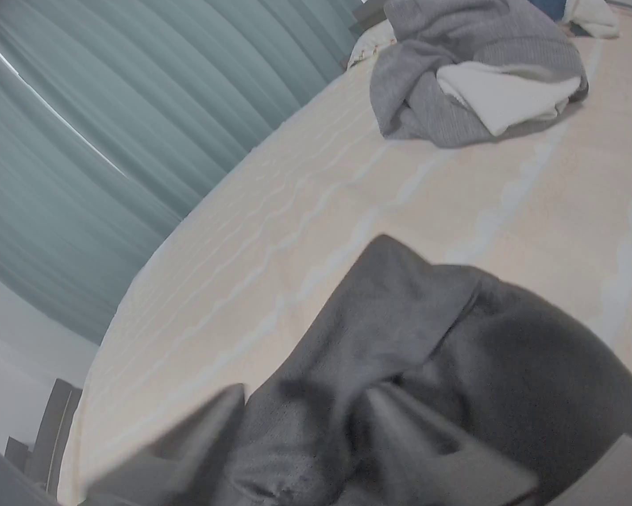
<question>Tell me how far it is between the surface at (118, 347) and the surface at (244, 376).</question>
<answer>56.9 centimeters</answer>
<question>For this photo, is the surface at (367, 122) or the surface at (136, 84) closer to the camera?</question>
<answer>The surface at (367, 122)</answer>
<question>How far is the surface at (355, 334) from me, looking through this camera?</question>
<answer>12.4 centimeters</answer>
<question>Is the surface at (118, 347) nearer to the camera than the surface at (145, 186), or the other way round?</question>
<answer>The surface at (118, 347)</answer>
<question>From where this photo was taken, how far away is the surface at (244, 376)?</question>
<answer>14.8 centimeters</answer>
